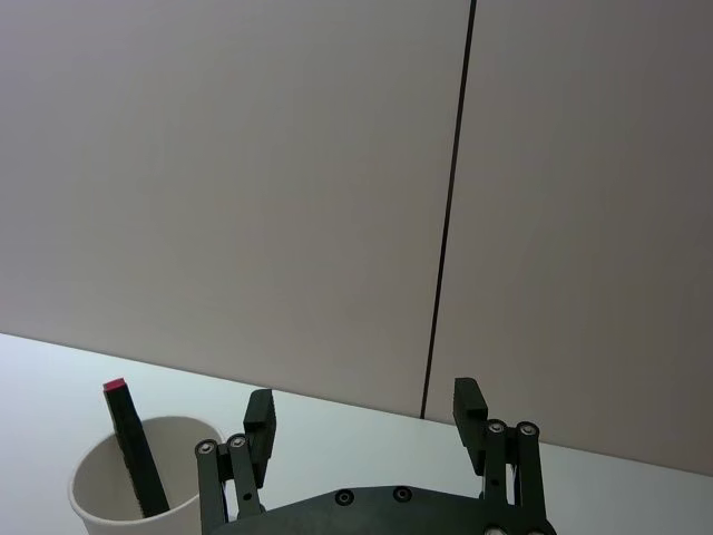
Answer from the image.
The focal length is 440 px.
**Estimate the distance between the camera and the red-capped black marker. [centimeters] Format: JSON**
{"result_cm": 31.8}

**Give a pixel on the pen holder, and its distance along the optical axis in centimeters. Format: JSON**
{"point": [109, 490], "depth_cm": 31.4}

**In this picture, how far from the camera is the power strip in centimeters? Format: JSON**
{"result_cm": null}

